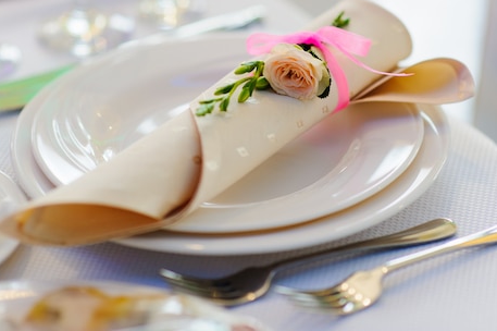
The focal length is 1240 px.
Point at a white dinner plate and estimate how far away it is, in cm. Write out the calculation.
Position in the image: (273, 237)
Opposite edges: (32, 195), (433, 182)
Apparent span = √((433 - 32)² + (195 - 182)²) = 401 px
Actual span ≈ 22.7 cm
Distance = focal length × actual span / apparent span = 1240 × 22.7 / 401 = 70.2 cm
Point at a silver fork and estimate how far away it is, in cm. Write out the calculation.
Position in the image: (264, 274)
Opposite edges: (171, 285), (454, 227)
Apparent span = √((454 - 171)² + (285 - 227)²) = 289 px
Actual span ≈ 15.7 cm
Distance = focal length × actual span / apparent span = 1240 × 15.7 / 289 = 67.4 cm
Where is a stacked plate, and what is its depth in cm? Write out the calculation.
Position in the image: (263, 199)
Opposite edges: (22, 114), (430, 183)
Apparent span = √((430 - 22)² + (183 - 114)²) = 414 px
Actual span ≈ 25.6 cm
Distance = focal length × actual span / apparent span = 1240 × 25.6 / 414 = 76.7 cm
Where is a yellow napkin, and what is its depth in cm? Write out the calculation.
Position in the image: (204, 148)
Opposite edges: (32, 243), (407, 37)
Apparent span = √((407 - 32)² + (243 - 37)²) = 428 px
Actual span ≈ 24.2 cm
Distance = focal length × actual span / apparent span = 1240 × 24.2 / 428 = 70.1 cm
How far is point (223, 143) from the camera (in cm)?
71.9
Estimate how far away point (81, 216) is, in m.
0.674
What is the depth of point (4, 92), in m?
0.887
